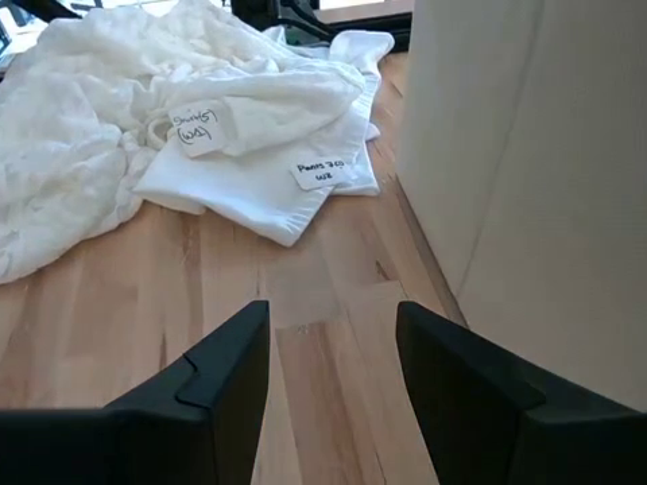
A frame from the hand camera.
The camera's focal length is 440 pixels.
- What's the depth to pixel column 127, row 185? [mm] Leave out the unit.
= 325
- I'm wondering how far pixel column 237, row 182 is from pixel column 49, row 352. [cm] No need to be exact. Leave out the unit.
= 17
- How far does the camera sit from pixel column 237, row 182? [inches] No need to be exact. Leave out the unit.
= 13
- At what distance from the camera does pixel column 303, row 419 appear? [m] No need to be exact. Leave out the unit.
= 0.22
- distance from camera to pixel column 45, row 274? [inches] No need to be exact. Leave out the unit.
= 12
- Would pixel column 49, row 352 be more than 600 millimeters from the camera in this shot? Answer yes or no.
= no
